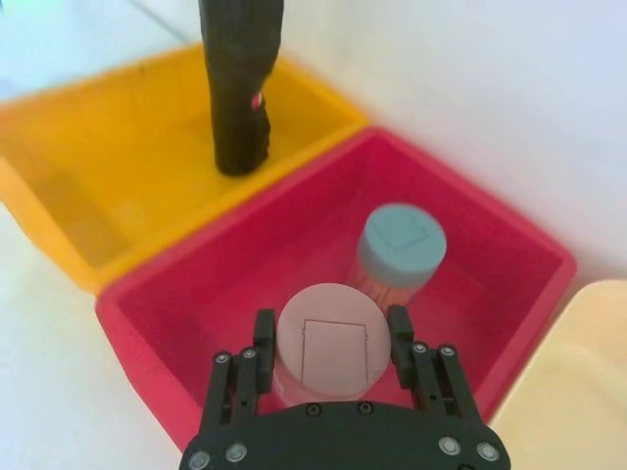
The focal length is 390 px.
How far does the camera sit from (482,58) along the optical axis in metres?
0.274

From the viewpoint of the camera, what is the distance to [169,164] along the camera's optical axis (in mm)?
367

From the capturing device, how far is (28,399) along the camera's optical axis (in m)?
0.239

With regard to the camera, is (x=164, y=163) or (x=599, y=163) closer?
(x=599, y=163)

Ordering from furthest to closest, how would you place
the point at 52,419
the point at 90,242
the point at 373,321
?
the point at 90,242 → the point at 52,419 → the point at 373,321

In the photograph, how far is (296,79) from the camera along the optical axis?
37.5cm

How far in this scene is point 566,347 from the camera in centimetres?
28.7

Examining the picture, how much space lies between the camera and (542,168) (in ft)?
0.947

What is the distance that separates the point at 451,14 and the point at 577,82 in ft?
0.320

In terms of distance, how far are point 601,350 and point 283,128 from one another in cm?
34.1

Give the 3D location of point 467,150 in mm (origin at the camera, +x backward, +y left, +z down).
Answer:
(-322, -128, -71)

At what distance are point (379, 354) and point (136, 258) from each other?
0.546ft

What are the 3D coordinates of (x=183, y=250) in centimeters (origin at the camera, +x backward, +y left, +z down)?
(-24.9, 8.5, 1.0)

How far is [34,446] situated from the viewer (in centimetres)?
22.6

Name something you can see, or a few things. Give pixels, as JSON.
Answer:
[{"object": "clear pink-lidded jar", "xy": [329, 338]}, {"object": "grey-blue lid", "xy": [400, 245]}]

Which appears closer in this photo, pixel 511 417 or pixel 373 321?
pixel 373 321

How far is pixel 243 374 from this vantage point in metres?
0.135

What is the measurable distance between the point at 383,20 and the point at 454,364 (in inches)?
11.13
